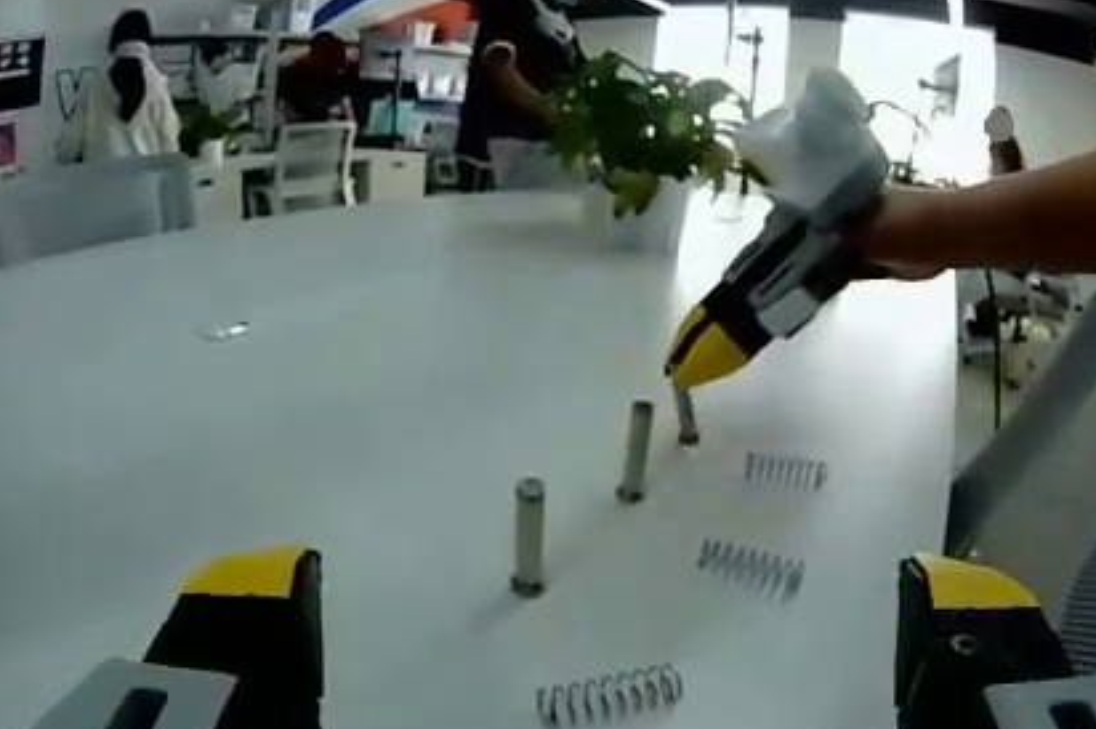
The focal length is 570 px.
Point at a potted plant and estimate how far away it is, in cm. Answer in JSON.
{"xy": [645, 131], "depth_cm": 84.7}
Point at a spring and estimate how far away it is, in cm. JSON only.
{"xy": [621, 693], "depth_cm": 17.9}
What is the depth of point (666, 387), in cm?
45.3
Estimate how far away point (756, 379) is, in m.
0.485
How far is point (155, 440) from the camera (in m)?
0.270
